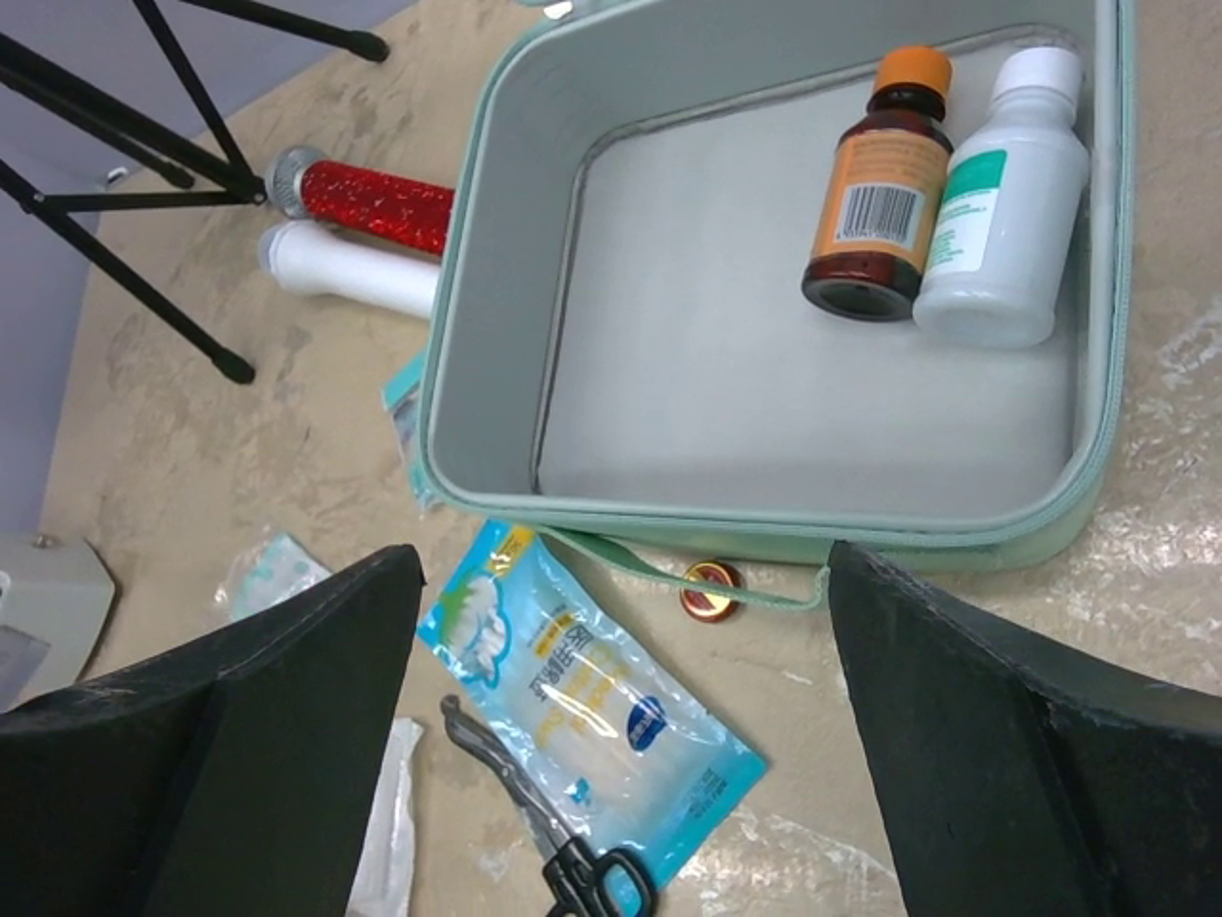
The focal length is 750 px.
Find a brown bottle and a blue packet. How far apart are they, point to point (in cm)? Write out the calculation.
Brown bottle: at (888, 176), depth ≈ 27.1 cm
Blue packet: at (642, 772), depth ≈ 31.2 cm
Offset in the image plane ≈ 24.9 cm
Depth offset = 31.2 − 27.1 = 4.1 cm
Straight-line distance = √(offset in the image plane² + depth offset²) = √(24.9² + 4.1²) = 25.2 cm
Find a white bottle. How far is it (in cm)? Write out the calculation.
Location: (1020, 172)
Opposite edges: (977, 347), (1045, 49)
Apparent size = √((1045 − 977)² + (347 − 49)²) = 306 px
Actual size ≈ 10.4 cm
Distance from the camera = focal length × actual size / apparent size = 750 × 10.4 / 306 = 25.5 cm
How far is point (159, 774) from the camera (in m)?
0.068
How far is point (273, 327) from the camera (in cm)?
54.3
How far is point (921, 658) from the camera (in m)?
0.102
